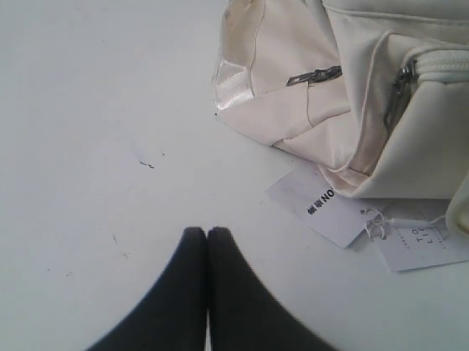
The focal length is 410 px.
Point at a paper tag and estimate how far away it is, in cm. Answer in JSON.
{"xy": [303, 192], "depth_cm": 29.4}
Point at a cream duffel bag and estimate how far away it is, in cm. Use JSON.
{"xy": [308, 53], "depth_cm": 31.8}
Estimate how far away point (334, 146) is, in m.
0.26
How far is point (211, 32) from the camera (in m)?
0.48
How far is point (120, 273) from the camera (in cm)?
25.5
